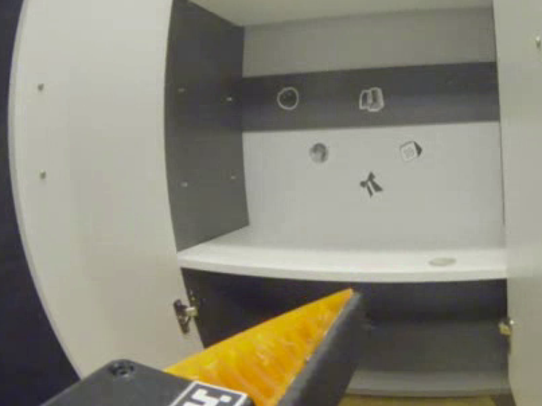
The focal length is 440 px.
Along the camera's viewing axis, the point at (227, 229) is 33.1 inches out.
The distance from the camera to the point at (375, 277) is 21.5 inches.
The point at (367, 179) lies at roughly 32.2 inches from the camera.
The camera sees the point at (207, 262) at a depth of 25.8 inches.
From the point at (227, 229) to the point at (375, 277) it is 14.6 inches.
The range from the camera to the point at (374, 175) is 31.9 inches.
